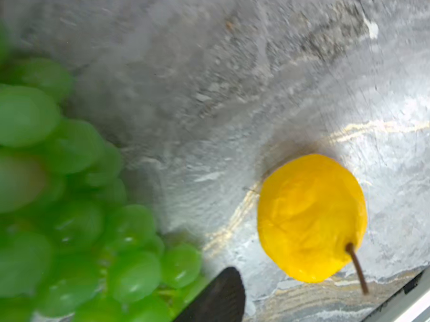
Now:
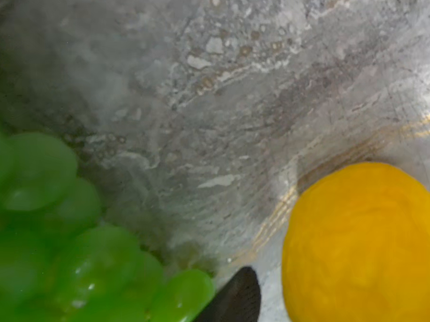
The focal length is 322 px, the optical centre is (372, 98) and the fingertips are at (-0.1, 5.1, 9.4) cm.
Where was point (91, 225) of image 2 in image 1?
[124, 204]
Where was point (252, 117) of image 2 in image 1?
[235, 131]
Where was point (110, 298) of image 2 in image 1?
[139, 250]
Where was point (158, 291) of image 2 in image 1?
[162, 257]
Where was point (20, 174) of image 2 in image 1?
[100, 161]
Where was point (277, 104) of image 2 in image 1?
[251, 122]
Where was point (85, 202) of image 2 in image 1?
[119, 191]
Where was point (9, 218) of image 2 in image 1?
[78, 195]
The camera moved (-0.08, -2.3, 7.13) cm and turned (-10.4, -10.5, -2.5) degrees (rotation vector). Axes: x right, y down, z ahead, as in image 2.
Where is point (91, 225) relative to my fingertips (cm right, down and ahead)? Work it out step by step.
In image 1: (124, 204)
Lens distortion: small
Without the rotation = (124, 204) rotated by (10.4, 10.5, 2.5) degrees = (211, 126)
Parallax in x = 211 - 91 = 120 px
Pixels from centre = 211 - 372 = -161 px
Depth = (focal length * move right - pixels from centre * move ahead) / parallax = (322 * (-0.08) - (-161) * 7.13) / 120 = (-25.76 - (-1147.93)) / 120 = 1122.17 / 120 = 9.4 cm
Right of the camera: about -8.2 cm
Down from the camera: about 3.4 cm
Offset = (right, down, depth) - fingertips = (-8.2, 3.4, 9.4) - (-0.1, 5.1, 9.4) = (-8.1, -1.7, 0.0) cm
Between the fingers? no
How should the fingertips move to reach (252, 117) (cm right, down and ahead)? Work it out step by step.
In image 1: (235, 131)
Lens distortion: small
Without the rotation = (235, 131) rotated by (10.4, 10.5, 2.5) degrees = (301, 68)
Parallax in x = 301 - 252 = 49 px
Pixels from centre = 301 - 372 = -71 px
Depth = (focal length * move right - pixels from centre * move ahead) / parallax = (322 * (-0.08) - (-71) * 7.13) / 49 = (-25.76 - (-506.23)) / 49 = 480.47 / 49 = 9.8 cm
Right of the camera = (x - centre x) * depth / focal length = (252 - 372) * 9.8 / 322 = -3.7 cm
Down from the camera = (y - centre y) * depth / focal length = (117 - 98) * 9.8 / 322 = 0.6 cm
Offset = (right, down, depth) - fingertips = (-3.7, 0.6, 9.8) - (-0.1, 5.1, 9.4) = (-3.6, -4.5, 0.4) cm
Between the fingers? no
